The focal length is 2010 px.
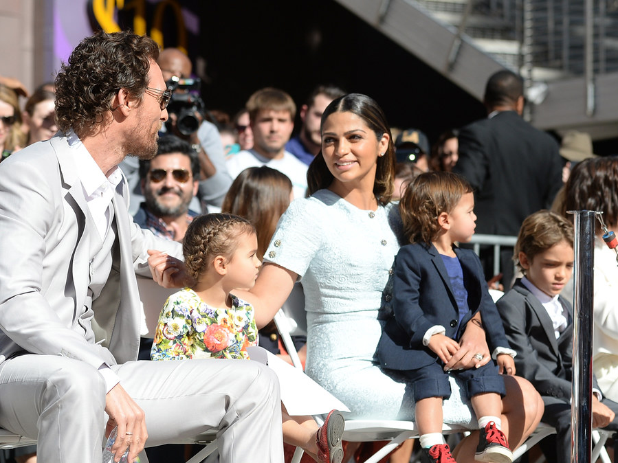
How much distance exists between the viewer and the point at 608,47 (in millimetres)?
21135

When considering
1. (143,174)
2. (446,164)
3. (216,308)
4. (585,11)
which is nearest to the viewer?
(216,308)

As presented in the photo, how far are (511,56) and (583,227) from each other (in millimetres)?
14876

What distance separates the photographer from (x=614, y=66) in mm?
21057

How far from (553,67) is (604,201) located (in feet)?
42.5

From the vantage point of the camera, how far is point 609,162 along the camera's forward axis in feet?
28.5

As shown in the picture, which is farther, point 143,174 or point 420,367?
point 143,174

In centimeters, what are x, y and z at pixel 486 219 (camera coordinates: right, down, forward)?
(102, -7, 1151)

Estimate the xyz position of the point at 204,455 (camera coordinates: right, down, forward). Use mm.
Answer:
(-298, 640, 5735)

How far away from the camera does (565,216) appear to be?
892 centimetres

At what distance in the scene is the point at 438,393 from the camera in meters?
6.75

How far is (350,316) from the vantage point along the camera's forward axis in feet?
23.8

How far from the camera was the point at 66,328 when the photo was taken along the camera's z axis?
5.01 m

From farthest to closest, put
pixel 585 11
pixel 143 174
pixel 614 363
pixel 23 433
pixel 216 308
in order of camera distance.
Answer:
1. pixel 585 11
2. pixel 143 174
3. pixel 614 363
4. pixel 216 308
5. pixel 23 433

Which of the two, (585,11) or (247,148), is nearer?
(247,148)

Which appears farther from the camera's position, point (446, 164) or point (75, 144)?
point (446, 164)

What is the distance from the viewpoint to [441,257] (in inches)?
287

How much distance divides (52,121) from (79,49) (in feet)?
19.9

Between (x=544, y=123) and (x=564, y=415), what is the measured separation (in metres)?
13.1

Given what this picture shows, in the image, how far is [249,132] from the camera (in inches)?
553

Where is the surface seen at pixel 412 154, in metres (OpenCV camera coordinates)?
(0.57, -0.42, 11.02)

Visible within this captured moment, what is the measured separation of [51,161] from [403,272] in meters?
2.09

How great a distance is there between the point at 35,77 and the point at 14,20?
625 millimetres
